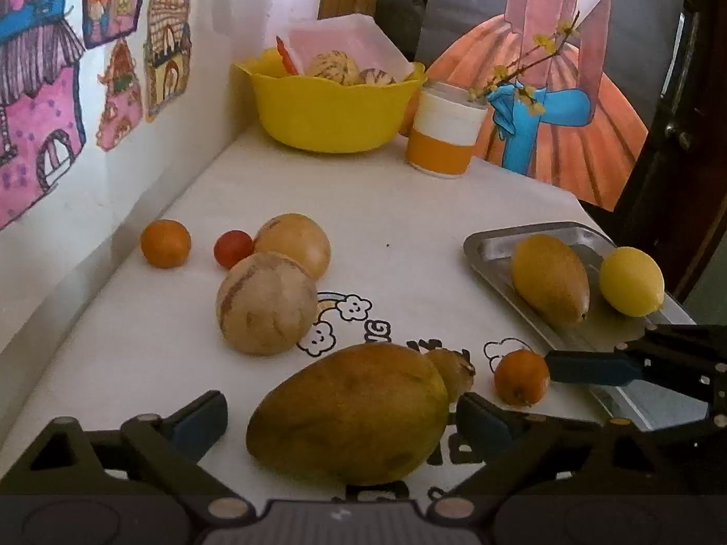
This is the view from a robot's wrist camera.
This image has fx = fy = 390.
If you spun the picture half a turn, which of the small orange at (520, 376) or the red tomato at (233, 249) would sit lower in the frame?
the red tomato
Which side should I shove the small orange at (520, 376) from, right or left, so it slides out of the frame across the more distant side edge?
right
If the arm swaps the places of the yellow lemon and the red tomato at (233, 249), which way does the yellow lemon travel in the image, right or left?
left
